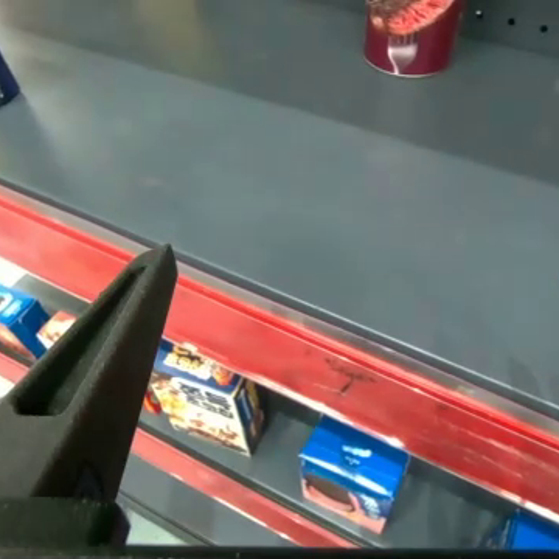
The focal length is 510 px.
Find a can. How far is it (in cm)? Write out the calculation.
Location: (410, 33)
Endpoints: (365, 38), (455, 38)
Apparent size = 455 - 365 = 90 px
Actual size ≈ 6.9 cm
Distance = focal length * actual size / apparent size = 510 * 6.9 / 90 = 39.1 cm
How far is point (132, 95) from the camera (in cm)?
36.3
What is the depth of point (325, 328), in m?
0.258
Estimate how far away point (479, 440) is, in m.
0.255
